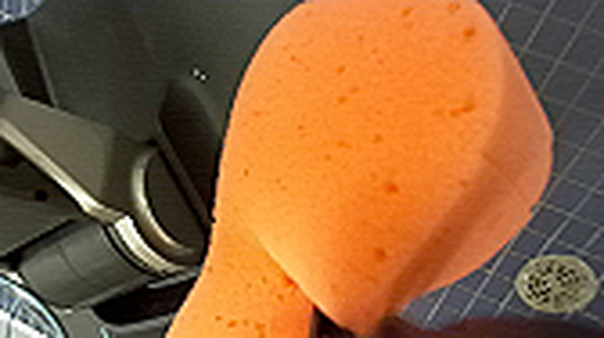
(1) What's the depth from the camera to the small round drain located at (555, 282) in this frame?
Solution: Around 539 millimetres.
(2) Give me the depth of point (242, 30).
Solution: Around 287 millimetres.
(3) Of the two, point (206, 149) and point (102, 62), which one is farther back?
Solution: Point (102, 62).
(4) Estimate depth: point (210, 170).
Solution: Around 293 millimetres.
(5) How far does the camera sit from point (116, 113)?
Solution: Around 375 millimetres.
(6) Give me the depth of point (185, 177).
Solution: Around 278 millimetres.
